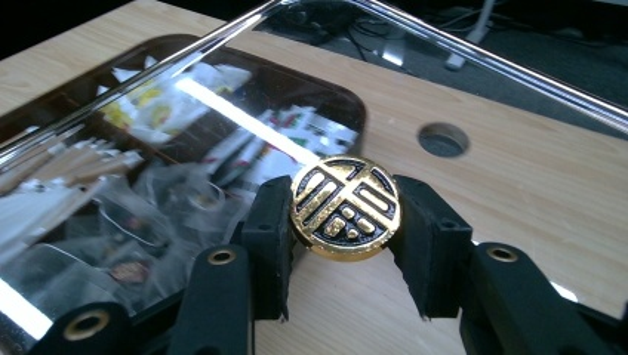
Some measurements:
Between the surface at (262, 65) and the surface at (413, 274), which is at greater depth?
Answer: the surface at (262, 65)
The round gold-and-black knob at pixel (344, 207) or the surface at (351, 290): which one is nearer the camera?
Answer: the round gold-and-black knob at pixel (344, 207)
Give the depth of the surface at (328, 101) relative to the camera.
Answer: Maybe 28.0 cm.
Can you see whether the surface at (184, 108) or the surface at (442, 240) is farther from the camera?
Answer: The surface at (184, 108) is further away.
what depth is the surface at (609, 157) at
Answer: 29.2 cm or so.
How much is the distance from the surface at (184, 108) to the round gold-and-black knob at pixel (344, 207)?
Answer: It comes to 23.7 cm.
